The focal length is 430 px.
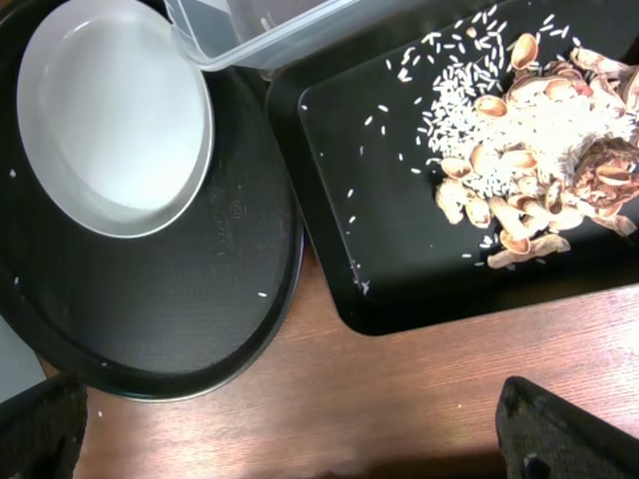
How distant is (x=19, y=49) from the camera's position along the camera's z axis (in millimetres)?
355

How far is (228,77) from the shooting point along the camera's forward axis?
31.9 cm

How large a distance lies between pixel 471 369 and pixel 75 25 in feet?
1.340

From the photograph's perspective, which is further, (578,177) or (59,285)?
(59,285)

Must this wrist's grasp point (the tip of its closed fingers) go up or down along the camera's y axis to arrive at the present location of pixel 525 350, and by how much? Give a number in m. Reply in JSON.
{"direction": "down", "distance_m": 0.045}

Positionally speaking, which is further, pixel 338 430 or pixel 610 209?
pixel 338 430

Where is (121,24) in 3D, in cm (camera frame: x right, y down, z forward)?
(-15.5, -16.9, 32.6)

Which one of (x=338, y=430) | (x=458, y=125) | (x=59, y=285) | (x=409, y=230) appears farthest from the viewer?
(x=59, y=285)

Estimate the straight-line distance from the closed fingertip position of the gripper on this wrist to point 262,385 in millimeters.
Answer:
308

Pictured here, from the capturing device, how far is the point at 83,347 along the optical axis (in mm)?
424

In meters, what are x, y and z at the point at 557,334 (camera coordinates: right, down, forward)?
(0.164, 0.066, 0.310)

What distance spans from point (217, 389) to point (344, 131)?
0.240m

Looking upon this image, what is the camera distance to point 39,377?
0.448 m

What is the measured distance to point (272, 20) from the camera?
0.978 feet

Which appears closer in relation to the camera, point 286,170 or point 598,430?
point 598,430

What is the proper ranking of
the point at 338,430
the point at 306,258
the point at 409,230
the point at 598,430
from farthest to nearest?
the point at 338,430
the point at 306,258
the point at 409,230
the point at 598,430

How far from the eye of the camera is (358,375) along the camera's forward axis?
1.172ft

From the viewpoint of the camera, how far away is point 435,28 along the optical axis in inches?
10.90

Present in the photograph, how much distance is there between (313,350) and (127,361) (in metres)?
0.194

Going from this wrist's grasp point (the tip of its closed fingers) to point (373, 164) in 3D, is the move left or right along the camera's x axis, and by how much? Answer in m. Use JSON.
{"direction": "right", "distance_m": 0.045}

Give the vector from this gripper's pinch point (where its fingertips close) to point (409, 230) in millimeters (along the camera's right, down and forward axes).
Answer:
(71, -41, 220)

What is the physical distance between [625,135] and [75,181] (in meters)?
0.410

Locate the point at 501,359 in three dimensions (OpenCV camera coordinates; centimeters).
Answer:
(13.2, 8.8, 32.4)

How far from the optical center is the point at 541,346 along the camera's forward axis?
1.033ft

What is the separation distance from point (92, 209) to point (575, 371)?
1.316 ft

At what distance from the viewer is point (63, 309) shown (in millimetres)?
419

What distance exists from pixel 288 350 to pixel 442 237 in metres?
0.159
